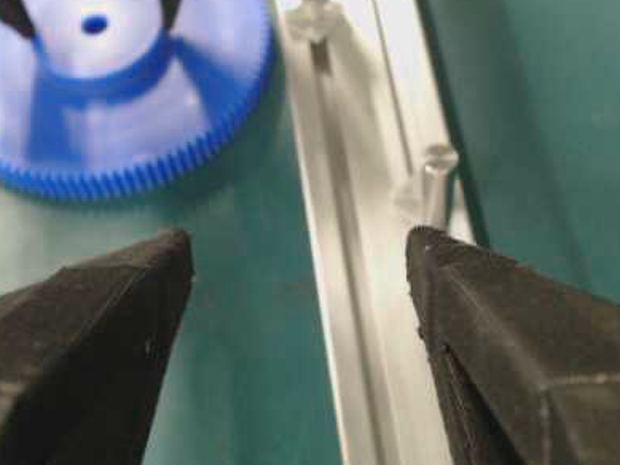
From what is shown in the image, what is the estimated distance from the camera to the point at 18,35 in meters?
0.455

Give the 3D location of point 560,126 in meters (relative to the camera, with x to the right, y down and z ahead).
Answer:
(0.105, -0.044, 0.433)

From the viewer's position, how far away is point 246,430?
0.373m

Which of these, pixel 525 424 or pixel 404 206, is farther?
pixel 404 206

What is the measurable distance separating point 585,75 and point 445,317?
0.337 meters

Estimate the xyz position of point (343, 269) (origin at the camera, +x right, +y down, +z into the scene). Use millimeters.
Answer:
(13, 14, 394)

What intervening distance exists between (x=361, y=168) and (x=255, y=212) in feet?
0.153

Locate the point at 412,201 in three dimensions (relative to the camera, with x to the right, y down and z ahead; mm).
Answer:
(38, -11, 382)

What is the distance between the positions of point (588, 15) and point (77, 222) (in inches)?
9.54

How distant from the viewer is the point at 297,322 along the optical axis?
15.51 inches

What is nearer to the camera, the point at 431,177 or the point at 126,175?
the point at 431,177

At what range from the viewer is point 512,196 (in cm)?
41.7

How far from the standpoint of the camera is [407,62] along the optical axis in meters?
0.435

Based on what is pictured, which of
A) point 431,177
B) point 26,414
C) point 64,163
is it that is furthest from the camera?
point 64,163

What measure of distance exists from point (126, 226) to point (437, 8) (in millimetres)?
173

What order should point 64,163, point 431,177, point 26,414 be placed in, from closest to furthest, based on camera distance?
point 26,414 < point 431,177 < point 64,163

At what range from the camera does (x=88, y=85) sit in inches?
16.98

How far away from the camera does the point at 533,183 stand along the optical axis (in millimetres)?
419

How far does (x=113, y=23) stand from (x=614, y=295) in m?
0.238

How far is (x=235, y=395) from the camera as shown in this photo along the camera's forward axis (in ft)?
1.249

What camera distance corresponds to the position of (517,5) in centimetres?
46.9

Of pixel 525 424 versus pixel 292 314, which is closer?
pixel 525 424

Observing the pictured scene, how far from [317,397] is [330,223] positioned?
6.9 cm
